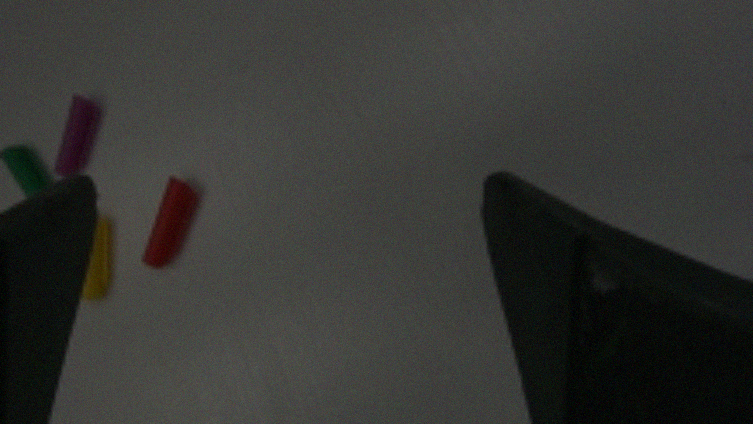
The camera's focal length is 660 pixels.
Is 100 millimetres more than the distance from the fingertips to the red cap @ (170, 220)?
no
